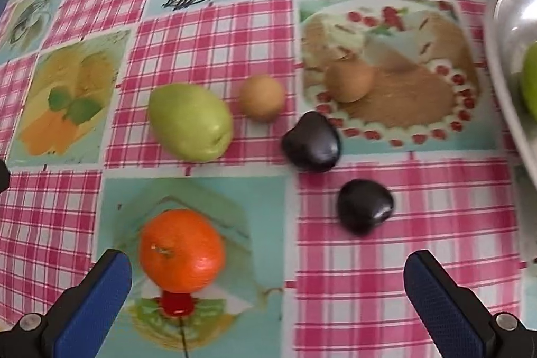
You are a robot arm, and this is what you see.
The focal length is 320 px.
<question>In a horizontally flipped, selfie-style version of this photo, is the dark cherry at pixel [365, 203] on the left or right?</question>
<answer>Left.</answer>
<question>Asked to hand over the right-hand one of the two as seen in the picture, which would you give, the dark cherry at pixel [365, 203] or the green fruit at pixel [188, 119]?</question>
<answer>The dark cherry.</answer>
